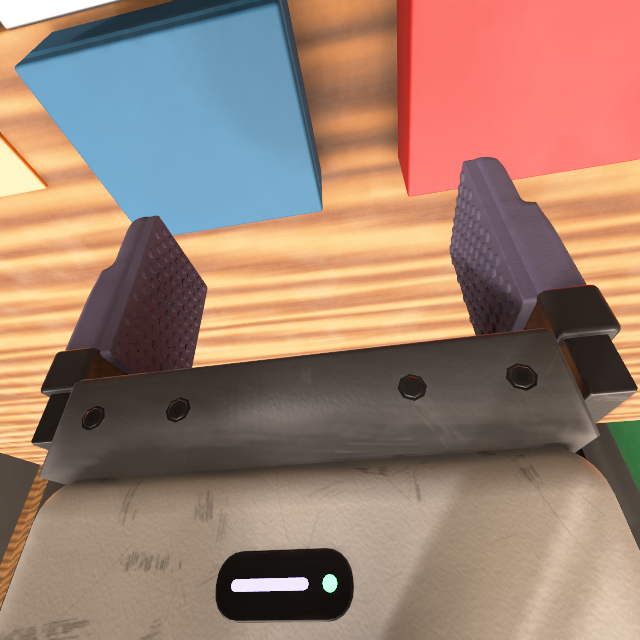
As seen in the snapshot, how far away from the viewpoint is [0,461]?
7.681 feet

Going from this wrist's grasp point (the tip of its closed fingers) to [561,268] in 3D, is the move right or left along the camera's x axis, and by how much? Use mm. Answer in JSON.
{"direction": "right", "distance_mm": 54}

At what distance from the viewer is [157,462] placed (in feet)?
0.209

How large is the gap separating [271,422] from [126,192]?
0.799ft

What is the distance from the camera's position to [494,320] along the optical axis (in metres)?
0.094

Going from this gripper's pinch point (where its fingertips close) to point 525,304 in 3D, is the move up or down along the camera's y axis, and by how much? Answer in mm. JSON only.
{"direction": "down", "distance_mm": 27}

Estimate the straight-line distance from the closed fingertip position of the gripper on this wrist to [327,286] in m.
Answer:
0.281

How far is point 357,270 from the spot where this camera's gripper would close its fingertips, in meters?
0.265

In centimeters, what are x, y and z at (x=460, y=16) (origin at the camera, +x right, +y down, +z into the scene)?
(6.6, -14.3, 17.3)

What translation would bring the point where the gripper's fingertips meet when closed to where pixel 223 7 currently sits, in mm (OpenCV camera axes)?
(-45, -122, 50)

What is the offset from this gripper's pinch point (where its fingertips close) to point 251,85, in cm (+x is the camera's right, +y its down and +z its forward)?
(-3.4, -9.5, 6.7)

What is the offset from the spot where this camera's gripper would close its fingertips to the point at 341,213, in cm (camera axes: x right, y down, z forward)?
(2.1, -6.5, 19.9)

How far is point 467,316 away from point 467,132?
11.19 inches

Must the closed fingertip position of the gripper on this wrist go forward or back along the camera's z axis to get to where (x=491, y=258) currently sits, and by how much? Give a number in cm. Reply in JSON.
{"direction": "back", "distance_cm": 3.6}

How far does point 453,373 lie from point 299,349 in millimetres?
462

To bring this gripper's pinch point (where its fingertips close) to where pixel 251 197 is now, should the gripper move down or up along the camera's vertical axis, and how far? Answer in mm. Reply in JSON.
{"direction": "up", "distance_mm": 55}

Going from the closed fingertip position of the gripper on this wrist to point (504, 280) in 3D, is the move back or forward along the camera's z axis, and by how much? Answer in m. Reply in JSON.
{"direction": "back", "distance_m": 0.043}

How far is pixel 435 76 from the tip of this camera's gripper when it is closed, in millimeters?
134

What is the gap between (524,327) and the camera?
0.084 m

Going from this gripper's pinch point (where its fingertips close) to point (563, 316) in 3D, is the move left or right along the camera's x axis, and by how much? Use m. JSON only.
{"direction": "right", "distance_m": 0.049}
